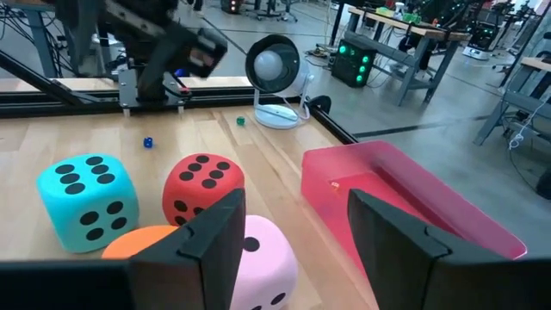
How much do the fingers need to go left or right to get in line with the pink die @ (269, 266)?

Left: 1.6 cm

Side of the red die @ (205, 176) with respect to the end effector: left or right?
(A) right
(B) left

B

48 cm forward along the gripper axis — would that still leave it short of the red die @ (205, 176)?
(A) No
(B) Yes

A

